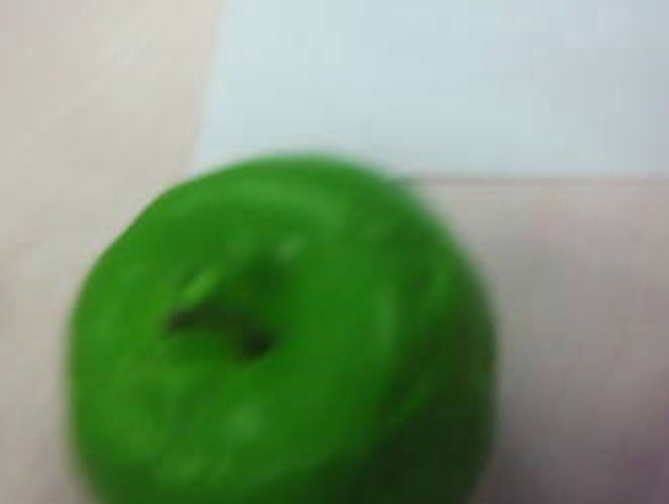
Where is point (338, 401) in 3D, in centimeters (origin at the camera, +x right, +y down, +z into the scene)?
(0.1, 2.3, 14.0)

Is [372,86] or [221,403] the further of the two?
[372,86]

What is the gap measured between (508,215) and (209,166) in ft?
0.27

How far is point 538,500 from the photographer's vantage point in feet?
0.64

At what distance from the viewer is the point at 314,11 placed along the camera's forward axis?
265mm

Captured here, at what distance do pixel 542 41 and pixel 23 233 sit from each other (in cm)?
14.9

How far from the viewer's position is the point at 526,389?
20.6cm

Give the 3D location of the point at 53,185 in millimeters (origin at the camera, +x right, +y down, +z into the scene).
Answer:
(-78, -18, 253)

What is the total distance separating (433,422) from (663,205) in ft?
0.34

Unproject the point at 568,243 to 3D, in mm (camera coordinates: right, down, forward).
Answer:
(56, -2, 220)

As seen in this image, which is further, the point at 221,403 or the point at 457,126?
the point at 457,126

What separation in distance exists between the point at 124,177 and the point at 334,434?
0.13 metres

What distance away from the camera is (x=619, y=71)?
9.40 inches

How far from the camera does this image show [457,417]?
0.15 meters

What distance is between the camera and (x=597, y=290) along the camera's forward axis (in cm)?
21.4

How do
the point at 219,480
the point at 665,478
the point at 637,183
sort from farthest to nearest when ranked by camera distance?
the point at 637,183 > the point at 665,478 > the point at 219,480

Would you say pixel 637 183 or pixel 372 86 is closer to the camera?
pixel 637 183

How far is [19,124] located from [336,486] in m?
0.17

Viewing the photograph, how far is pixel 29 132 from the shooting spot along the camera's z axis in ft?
0.86

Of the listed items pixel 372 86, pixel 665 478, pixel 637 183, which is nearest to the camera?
pixel 665 478

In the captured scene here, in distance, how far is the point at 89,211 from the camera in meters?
0.25

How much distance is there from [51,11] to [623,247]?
0.603 feet

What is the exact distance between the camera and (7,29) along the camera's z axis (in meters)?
0.28
